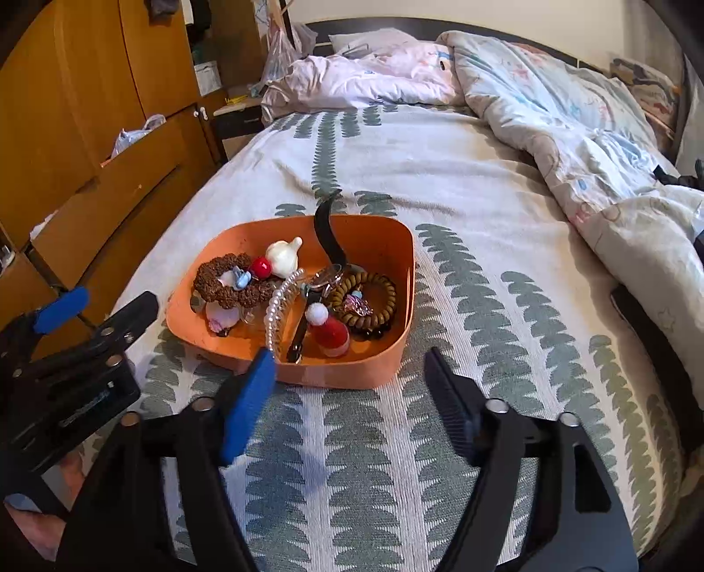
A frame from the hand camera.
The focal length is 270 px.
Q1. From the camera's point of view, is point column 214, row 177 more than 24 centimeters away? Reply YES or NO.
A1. YES.

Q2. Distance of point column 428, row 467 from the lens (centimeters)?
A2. 15.1 centimeters.

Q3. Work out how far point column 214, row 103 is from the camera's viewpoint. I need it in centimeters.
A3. 130.2 centimeters.

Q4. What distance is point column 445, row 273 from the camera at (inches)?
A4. 10.0 inches.

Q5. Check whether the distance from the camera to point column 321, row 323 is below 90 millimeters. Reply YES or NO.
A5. NO.

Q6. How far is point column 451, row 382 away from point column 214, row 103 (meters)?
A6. 1.907 meters.

